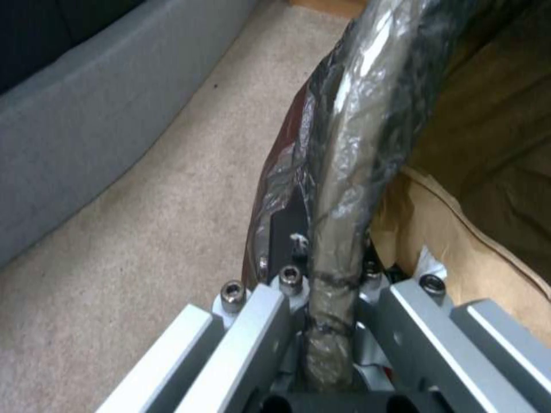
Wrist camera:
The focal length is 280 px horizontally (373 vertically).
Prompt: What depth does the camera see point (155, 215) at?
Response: It's roughly 47.1 centimeters from the lens.

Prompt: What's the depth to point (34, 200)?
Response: About 39.9 centimeters.

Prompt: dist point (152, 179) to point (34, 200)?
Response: ~17.1 centimeters

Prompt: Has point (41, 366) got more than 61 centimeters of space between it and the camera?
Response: nope

